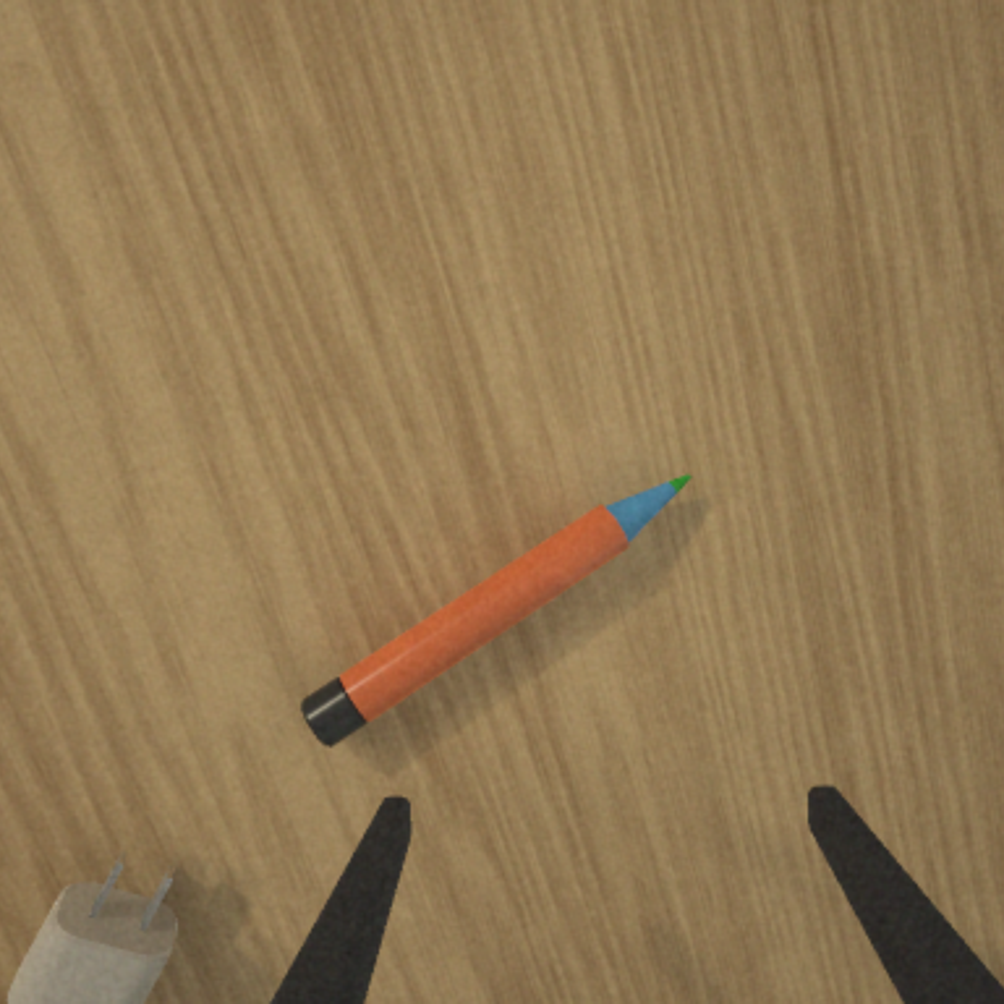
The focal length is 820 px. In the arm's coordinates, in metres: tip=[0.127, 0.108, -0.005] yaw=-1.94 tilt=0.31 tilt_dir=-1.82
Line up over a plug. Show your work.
Plug: pixel (98, 945)
Going straight down, the gripper lands at: (510, 676)
Offset right in the picture: about -0.113 m
Offset up in the picture: about -0.043 m
Picture right, in the arm's axes = (cos(yaw), sin(yaw)) = (cos(-1.94), sin(-1.94)) = (-0.361, -0.933)
Picture up, in the arm's axes = (-sin(yaw), cos(yaw)) = (0.933, -0.361)
Move = offset right * picture right + offset up * picture up = -0.113 * (-0.361, -0.933) + (-0.043) * (0.933, -0.361) = (0.001, 0.121) m
Target = tip + move = (0.127, 0.108) + (0.001, 0.121) = (0.128, 0.229) m
Distance to move = sqrt(0.001^2 + 0.121^2) = 0.121 m
Already lined up (within 0.02 m)? 0.121 >= 0.02, so no
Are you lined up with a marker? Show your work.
Marker: pixel (479, 615)
Going straight down, the gripper lands at: (510, 676)
Offset right in the picture: about -0.012 m
Offset up in the picture: about 0.025 m
Picture right, in the arm's axes = (cos(yaw), sin(yaw)) = (cos(-1.94), sin(-1.94)) = (-0.361, -0.933)
Picture up, in the arm's axes = (-sin(yaw), cos(yaw)) = (0.933, -0.361)
Move = offset right * picture right + offset up * picture up = -0.012 * (-0.361, -0.933) + 0.025 * (0.933, -0.361) = (0.028, 0.002) m
Target = tip + move = (0.127, 0.108) + (0.028, 0.002) = (0.155, 0.110) m
Distance to move = sqrt(0.028^2 + 0.002^2) = 0.028 m
Lined up (within 0.02 m)? 0.028 >= 0.02, so no
